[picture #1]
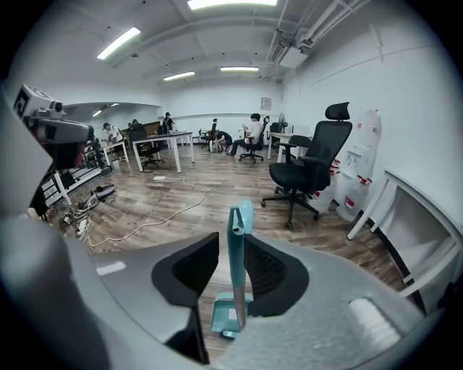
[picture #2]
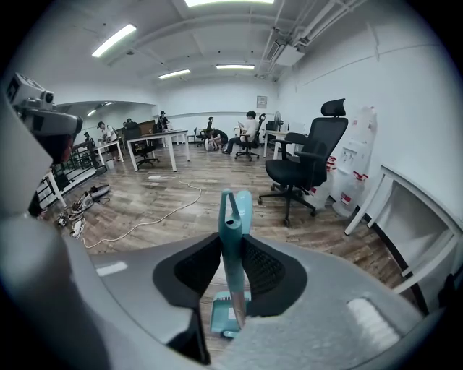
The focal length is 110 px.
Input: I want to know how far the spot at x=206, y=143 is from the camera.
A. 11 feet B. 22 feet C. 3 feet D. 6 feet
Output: A. 11 feet
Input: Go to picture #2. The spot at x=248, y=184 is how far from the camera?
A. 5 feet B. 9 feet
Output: A. 5 feet
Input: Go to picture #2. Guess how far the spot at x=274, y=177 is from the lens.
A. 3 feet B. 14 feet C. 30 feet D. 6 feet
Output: A. 3 feet
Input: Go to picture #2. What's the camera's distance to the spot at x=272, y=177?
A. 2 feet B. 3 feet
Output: B. 3 feet
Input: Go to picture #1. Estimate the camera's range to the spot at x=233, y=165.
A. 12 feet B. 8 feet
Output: B. 8 feet
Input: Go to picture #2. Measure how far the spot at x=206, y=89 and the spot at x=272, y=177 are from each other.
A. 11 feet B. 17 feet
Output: B. 17 feet
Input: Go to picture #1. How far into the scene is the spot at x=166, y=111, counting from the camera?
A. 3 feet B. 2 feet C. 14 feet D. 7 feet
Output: C. 14 feet
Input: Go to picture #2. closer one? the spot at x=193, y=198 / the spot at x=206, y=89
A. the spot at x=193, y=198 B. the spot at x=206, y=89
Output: A. the spot at x=193, y=198
